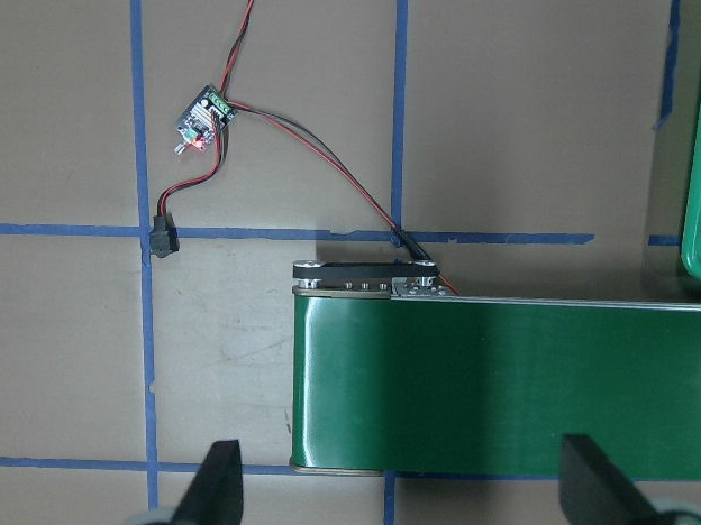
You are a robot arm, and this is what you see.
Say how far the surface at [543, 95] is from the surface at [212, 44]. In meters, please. Roughly 0.303 meters.
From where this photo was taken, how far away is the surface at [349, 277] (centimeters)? Depth: 43.7 centimeters.
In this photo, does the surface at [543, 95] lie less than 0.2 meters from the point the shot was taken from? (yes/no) no
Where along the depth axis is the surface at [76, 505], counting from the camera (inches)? The surface at [76, 505] sits about 21.2 inches away.
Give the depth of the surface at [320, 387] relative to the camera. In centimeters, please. I'd say 43.7 centimeters.
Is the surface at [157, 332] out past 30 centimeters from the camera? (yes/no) yes
